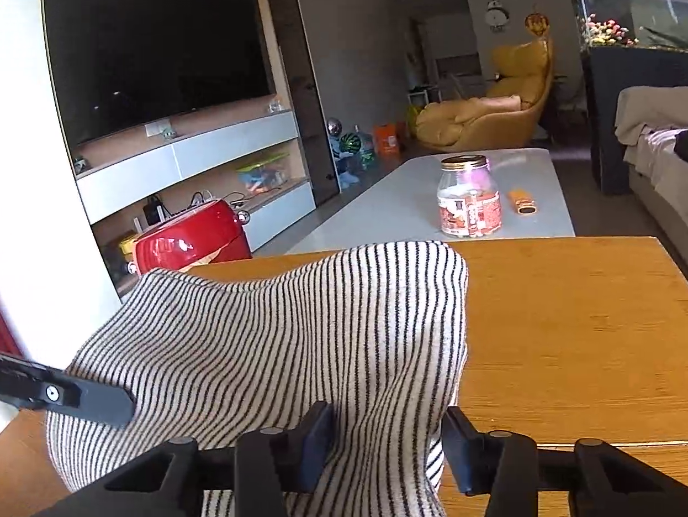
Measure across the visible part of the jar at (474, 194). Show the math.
Real size: about 11.5 cm
Endpoints: (438, 199), (499, 192)
Size in the image = sqrt((499 - 438)^2 + (199 - 192)^2) = 61 px
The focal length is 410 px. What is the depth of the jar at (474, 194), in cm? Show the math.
Distance from the camera = focal length * real size / size in the image = 410 * 11.5 / 61 = 77.3 cm
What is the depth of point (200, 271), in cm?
52.2
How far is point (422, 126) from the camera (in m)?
2.388
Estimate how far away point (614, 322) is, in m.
0.250
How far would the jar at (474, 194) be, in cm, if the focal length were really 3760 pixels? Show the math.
Distance from the camera = focal length * real size / size in the image = 3760 * 11.5 / 61 = 708.9 cm
